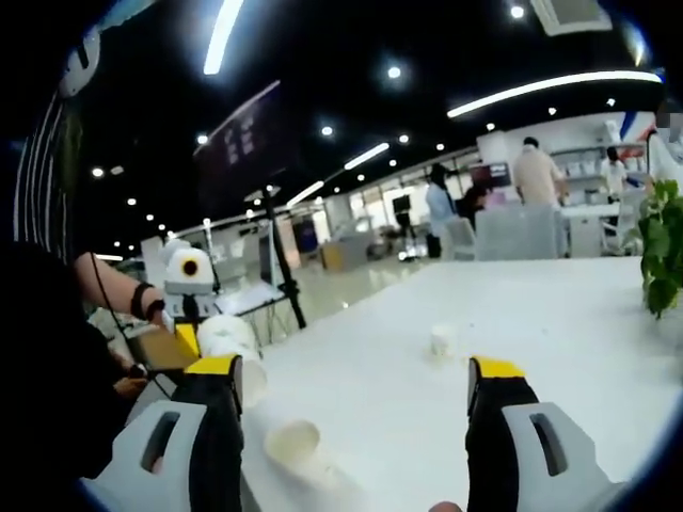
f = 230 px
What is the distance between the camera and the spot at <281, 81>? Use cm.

roughly 55.1 cm

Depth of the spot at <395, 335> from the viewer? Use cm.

roughly 58.5 cm

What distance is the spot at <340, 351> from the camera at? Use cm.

roughly 57.0 cm

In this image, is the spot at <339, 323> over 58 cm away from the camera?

yes

